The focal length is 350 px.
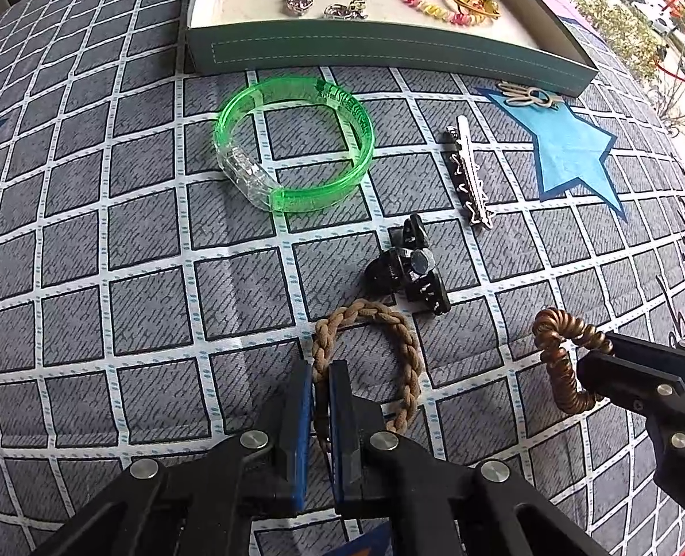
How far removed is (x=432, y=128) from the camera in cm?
19.0

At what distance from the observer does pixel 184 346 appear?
0.14m

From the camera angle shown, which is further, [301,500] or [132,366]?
[132,366]

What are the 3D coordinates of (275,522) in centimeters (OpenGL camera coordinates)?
(-2.8, -10.6, -12.5)

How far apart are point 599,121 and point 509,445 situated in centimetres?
26.7

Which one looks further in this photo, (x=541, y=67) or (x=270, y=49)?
(x=541, y=67)

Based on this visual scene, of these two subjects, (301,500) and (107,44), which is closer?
(301,500)

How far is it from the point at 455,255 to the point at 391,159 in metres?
0.06

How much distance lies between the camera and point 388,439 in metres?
0.08

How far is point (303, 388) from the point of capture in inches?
3.94

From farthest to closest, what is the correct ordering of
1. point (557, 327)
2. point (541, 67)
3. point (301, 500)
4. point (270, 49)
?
point (541, 67), point (270, 49), point (557, 327), point (301, 500)

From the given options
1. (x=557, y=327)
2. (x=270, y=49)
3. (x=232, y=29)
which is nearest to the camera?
(x=557, y=327)

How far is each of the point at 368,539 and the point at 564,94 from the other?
32.8 centimetres

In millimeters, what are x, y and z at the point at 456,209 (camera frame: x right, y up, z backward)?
(59, 35, -176)

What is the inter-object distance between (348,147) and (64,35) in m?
0.30

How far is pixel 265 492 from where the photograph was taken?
6.4 cm

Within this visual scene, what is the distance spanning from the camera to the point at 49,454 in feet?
0.38

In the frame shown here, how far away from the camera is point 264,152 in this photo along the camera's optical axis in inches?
6.75

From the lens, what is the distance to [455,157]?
7.27 inches

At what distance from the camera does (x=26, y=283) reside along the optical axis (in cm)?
13.6

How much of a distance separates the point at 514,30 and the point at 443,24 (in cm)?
8.6

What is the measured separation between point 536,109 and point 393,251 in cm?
17.3

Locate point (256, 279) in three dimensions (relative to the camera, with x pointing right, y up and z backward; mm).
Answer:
(-38, -1, -154)
